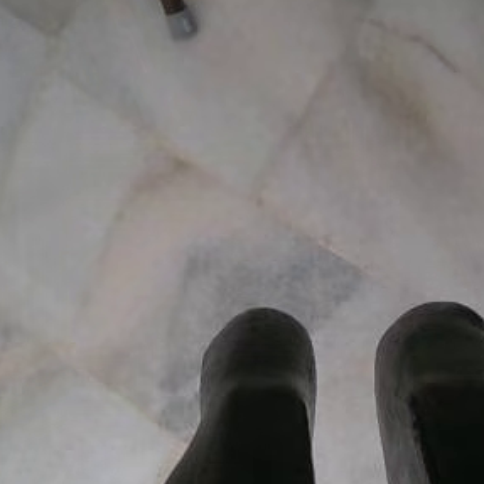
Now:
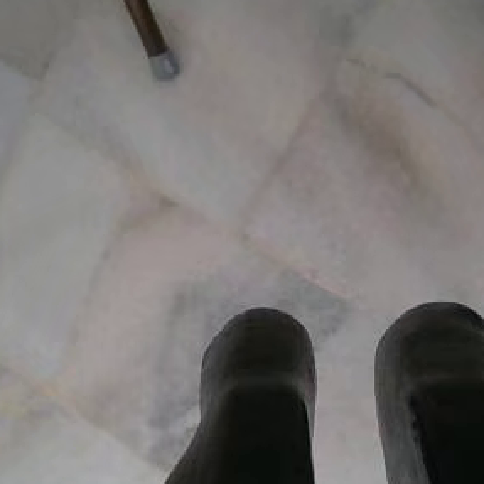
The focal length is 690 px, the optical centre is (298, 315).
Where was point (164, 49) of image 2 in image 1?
[182, 7]
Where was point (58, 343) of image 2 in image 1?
[69, 303]
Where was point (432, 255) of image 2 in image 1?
[448, 224]
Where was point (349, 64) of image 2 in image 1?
[370, 27]
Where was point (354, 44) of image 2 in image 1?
[376, 6]
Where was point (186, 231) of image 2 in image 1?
[200, 194]
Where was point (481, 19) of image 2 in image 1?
out of view
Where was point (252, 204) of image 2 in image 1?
[267, 168]
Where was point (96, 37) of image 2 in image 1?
out of view
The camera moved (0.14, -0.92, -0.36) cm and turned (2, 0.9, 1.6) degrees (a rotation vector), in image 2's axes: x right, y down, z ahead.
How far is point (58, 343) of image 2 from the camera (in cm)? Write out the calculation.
In image 1: (69, 303)
Lens distortion: small
With the camera's turn undone = (69, 303) rotated by (-2, -0.9, -1.6) degrees = (57, 334)
Disparity in y = 334 − 343 = -9 px, too small to triangulate
Estimated depth ≈ 69.8 cm
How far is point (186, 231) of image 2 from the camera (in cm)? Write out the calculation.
In image 1: (200, 194)
Lens distortion: small
With the camera's turn undone = (200, 194) rotated by (-2, -0.9, -1.6) degrees = (186, 221)
Disparity in y = 221 − 231 = -10 px
Pixels from centre = 221 − 315 = -94 px
Depth = (focal length × move down − pixels from centre × move ahead) / disparity = (690 × (-0.92) − (-94) × (-0.36)) / (-10) = (-634.8 − 33.84) / (-10) = -668.64 / (-10) = 66.9 cm
